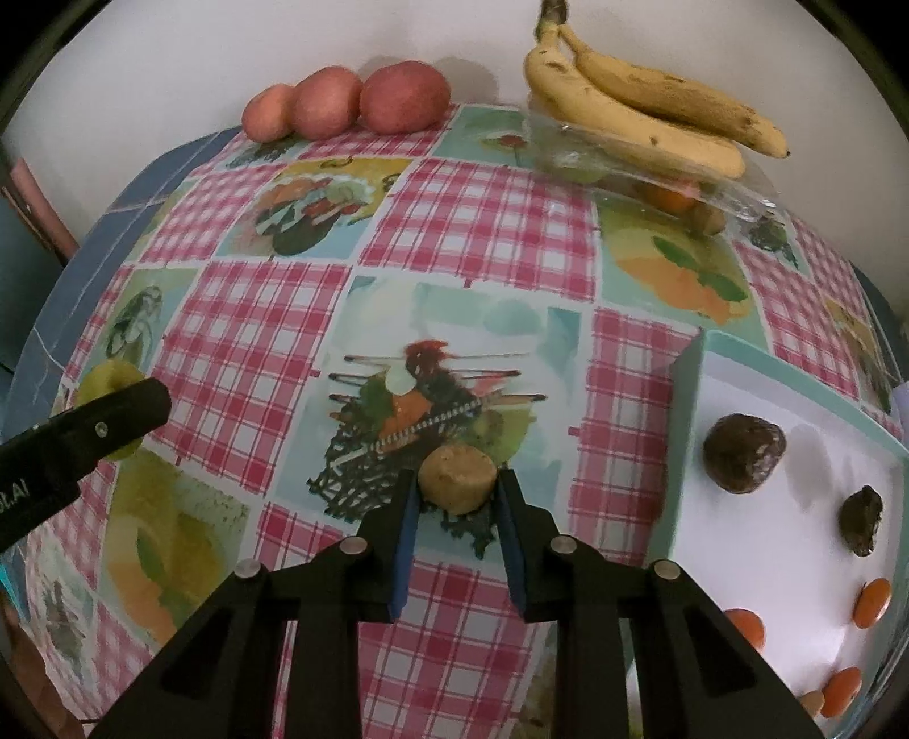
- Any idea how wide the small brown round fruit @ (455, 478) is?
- 2.5 cm
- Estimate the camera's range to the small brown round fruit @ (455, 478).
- 11.2 cm
